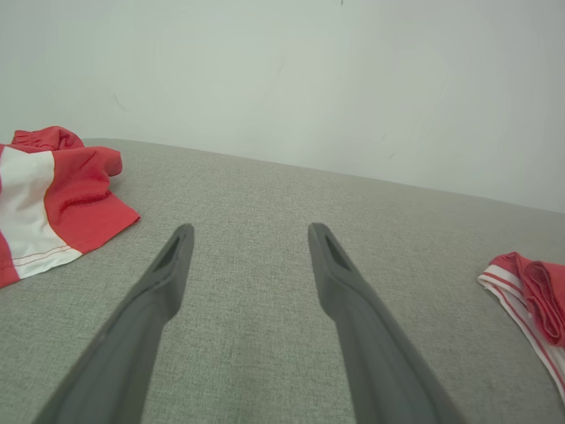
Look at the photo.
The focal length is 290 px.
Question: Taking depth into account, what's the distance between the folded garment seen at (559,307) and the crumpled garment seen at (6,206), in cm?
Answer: It comes to 42.6 cm.

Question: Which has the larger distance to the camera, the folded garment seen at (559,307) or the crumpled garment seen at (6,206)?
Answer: That's the folded garment.

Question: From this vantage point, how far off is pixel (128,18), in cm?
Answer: The depth is 48.8 cm.

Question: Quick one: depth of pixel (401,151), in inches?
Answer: Approximately 25.1 in.

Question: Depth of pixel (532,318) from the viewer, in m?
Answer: Roughly 0.248 m from the viewpoint.

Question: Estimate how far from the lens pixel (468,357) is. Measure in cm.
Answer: It's roughly 20.9 cm from the lens.

